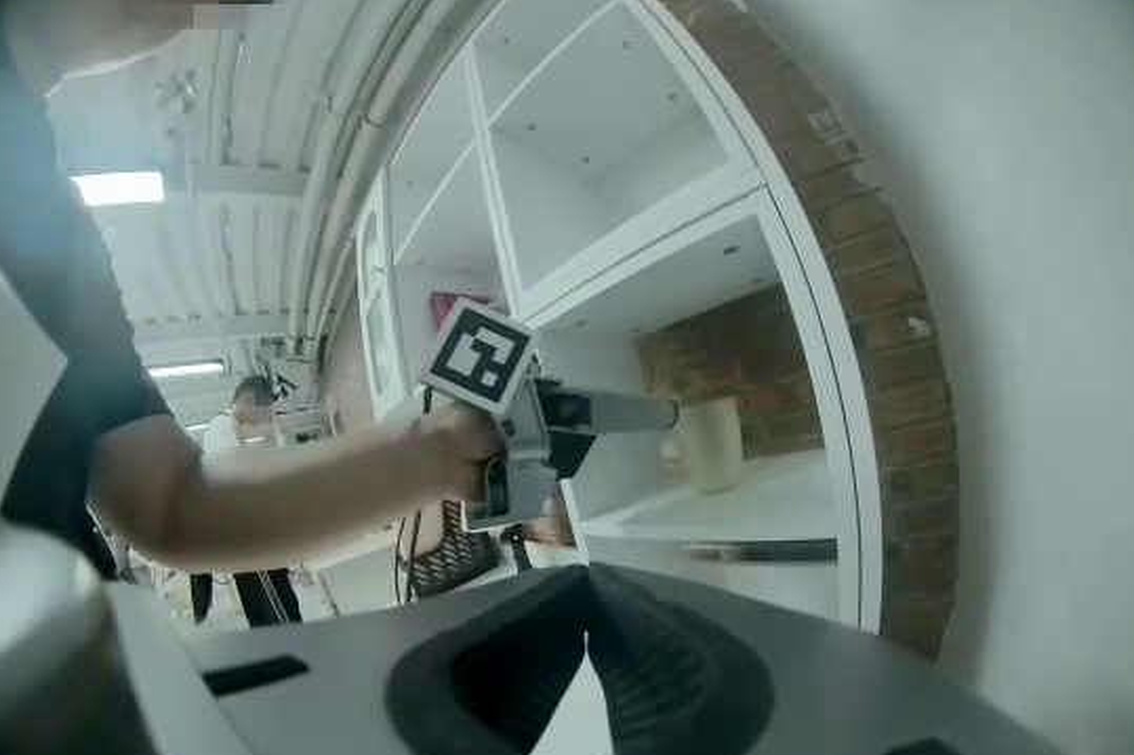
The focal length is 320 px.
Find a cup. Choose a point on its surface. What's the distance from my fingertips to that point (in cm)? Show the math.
Where the fingertips would meet: pixel (569, 560), depth ≈ 10.7 cm
Cup: pixel (707, 434), depth ≈ 31.6 cm
Ahead = object depth − fingertip depth = 31.6 − 10.7 = 20.9 cm
Right of the fingertips ≈ 12.9 cm
Down from the fingertips ≈ -3.0 cm
Straight-line distance = √(ahead² + right² + down²) = √(20.9² + 12.9² + (-3.0)²) = 24.7 cm
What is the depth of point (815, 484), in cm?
26.4
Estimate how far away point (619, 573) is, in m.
0.099
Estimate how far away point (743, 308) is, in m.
0.487
